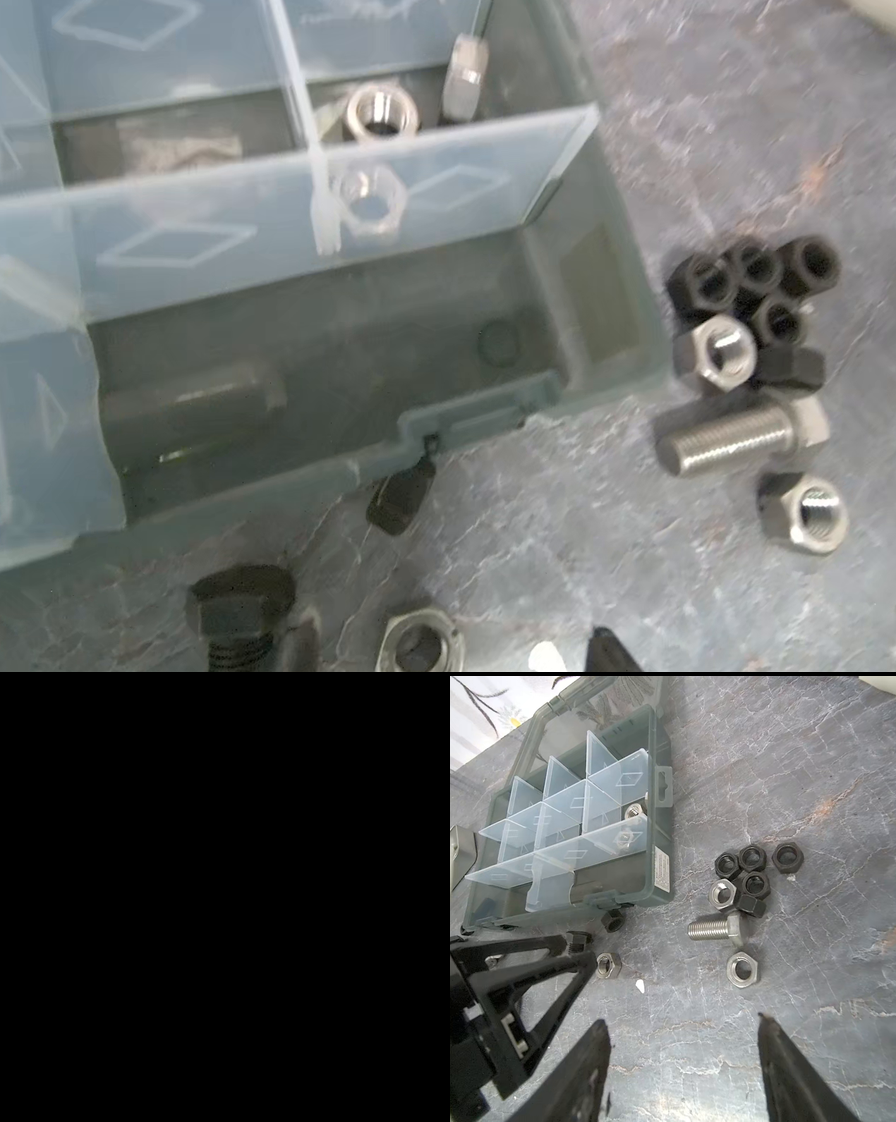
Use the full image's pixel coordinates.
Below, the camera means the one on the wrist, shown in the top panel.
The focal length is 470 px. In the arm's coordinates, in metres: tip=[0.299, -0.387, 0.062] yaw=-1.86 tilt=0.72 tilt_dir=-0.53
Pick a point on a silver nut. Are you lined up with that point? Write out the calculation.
Silver nut: pixel (419, 663)
Where the gripper would land if it went straight down: (412, 599)
Error right in the image ≈ 0.003 m
Error up in the image ≈ -0.017 m
Image right, in the arm's axes = (cos(yaw), sin(yaw)) = (cos(-1.86), sin(-1.86)) = (-0.285, -0.958)
Image up, in the arm's axes = (-sin(yaw), cos(yaw)) = (0.958, -0.285)
Move = error right × image right + error up × image up = 0.003 × (-0.285, -0.958) + (-0.017) × (0.958, -0.285) = (-0.017, 0.002) m
Target = tip + move = (0.299, -0.387) + (-0.017, 0.002) = (0.282, -0.385) m
Distance to move = √((-0.017)² + 0.002²) = 0.017 m
Lined up (within 0.02 m)? 0.017 < 0.02, so yes
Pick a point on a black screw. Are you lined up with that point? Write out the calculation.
Black screw: pixel (240, 621)
Where the gripper would land if it went straight down: (412, 599)
Error right in the image ≈ -0.044 m
Error up in the image ≈ 0.001 m
Image right, in the arm's axes = (cos(yaw), sin(yaw)) = (cos(-1.86), sin(-1.86)) = (-0.285, -0.958)
Image up, in the arm's axes = (-sin(yaw), cos(yaw)) = (0.958, -0.285)
Move = error right × image right + error up × image up = -0.044 × (-0.285, -0.958) + 0.001 × (0.958, -0.285) = (0.013, 0.042) m
Target = tip + move = (0.299, -0.387) + (0.013, 0.042) = (0.312, -0.345) m
Distance to move = √(0.013² + 0.042²) = 0.044 m
Lined up (within 0.02 m)? 0.044 ≥ 0.02, so no
